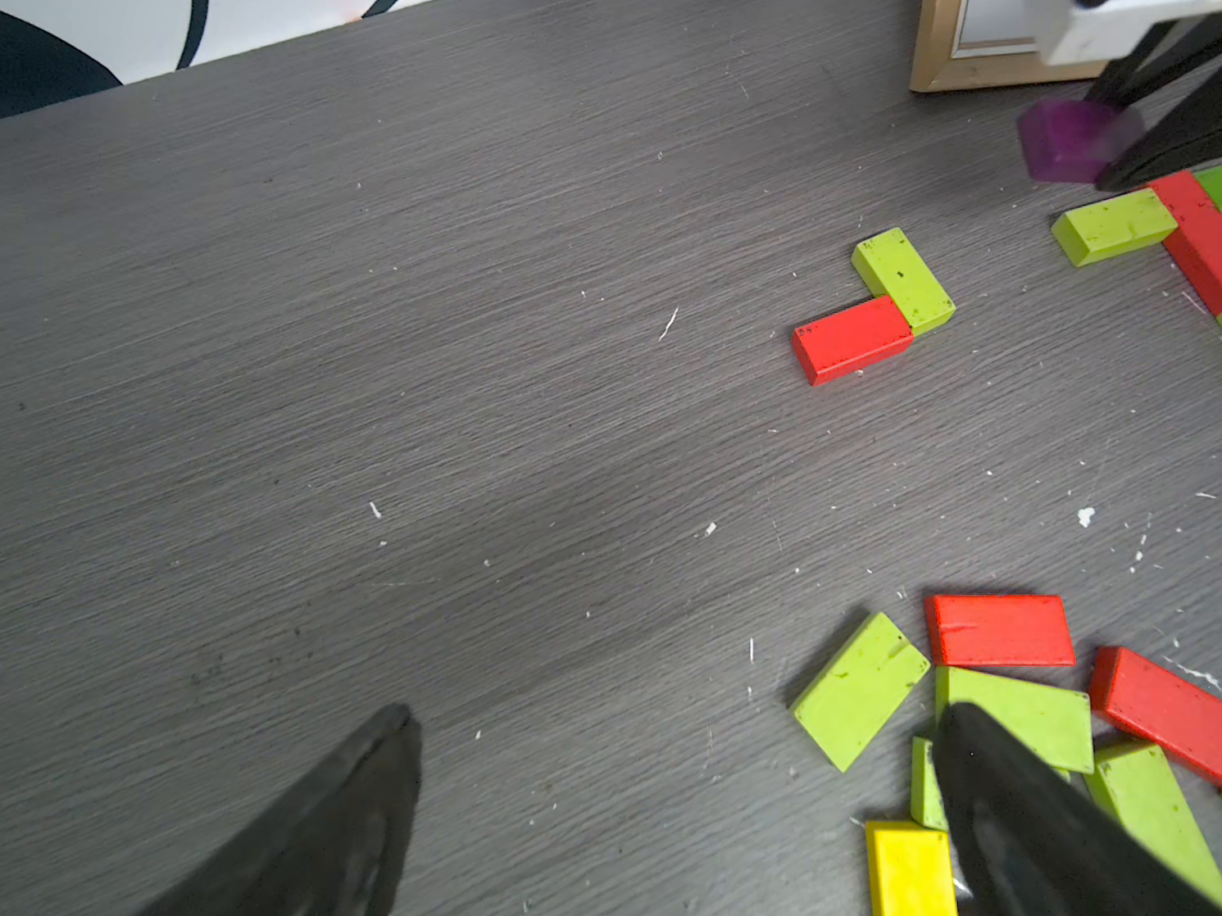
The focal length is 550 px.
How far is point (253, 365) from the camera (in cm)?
32.4
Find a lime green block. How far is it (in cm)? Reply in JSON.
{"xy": [858, 691], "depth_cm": 23.9}
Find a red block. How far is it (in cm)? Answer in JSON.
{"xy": [1153, 705], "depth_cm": 23.5}
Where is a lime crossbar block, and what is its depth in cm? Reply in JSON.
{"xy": [1043, 715], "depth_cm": 23.4}
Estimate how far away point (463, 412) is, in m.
0.308
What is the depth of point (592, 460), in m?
0.296
